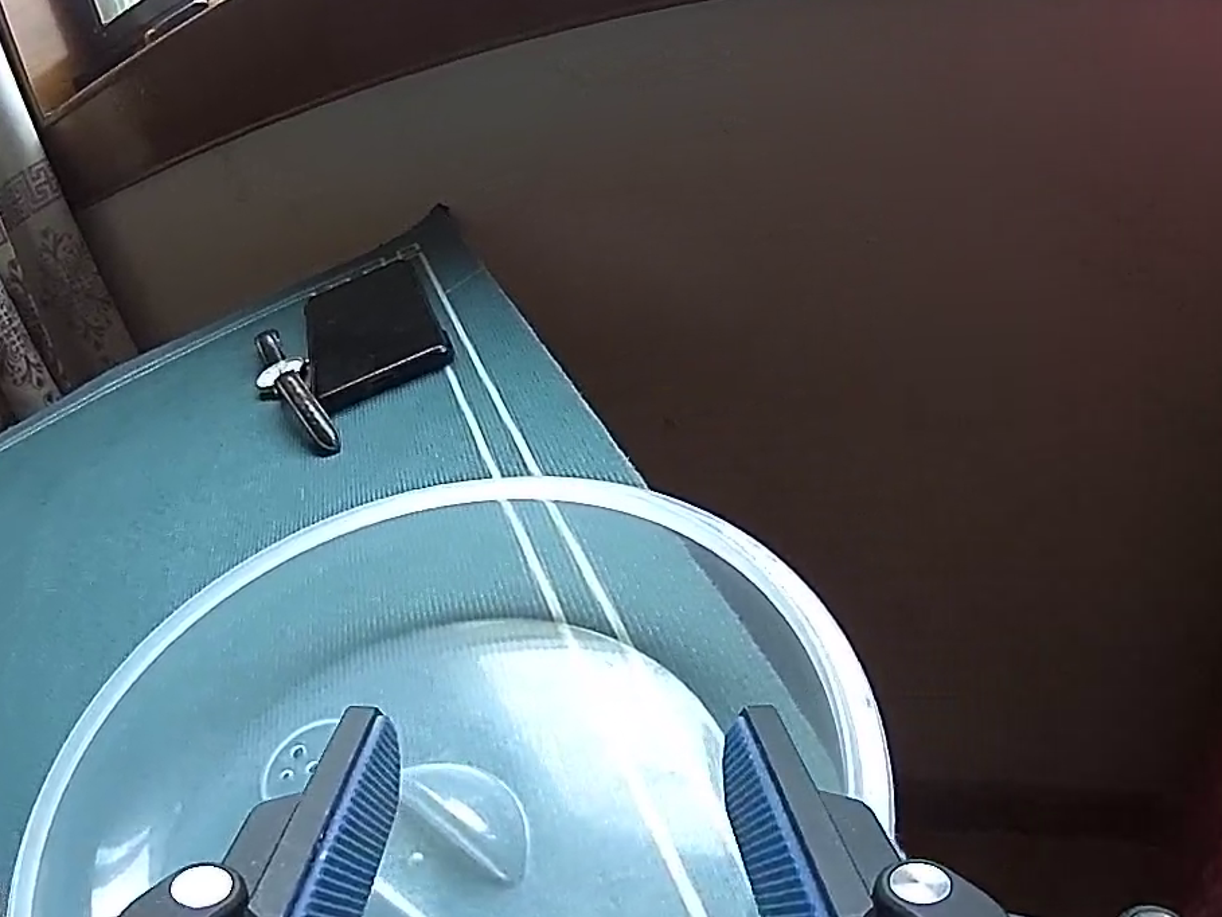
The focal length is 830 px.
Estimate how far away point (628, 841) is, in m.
0.187
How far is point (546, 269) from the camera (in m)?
0.580
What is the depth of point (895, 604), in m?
0.643
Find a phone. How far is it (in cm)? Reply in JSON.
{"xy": [371, 326], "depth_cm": 45.7}
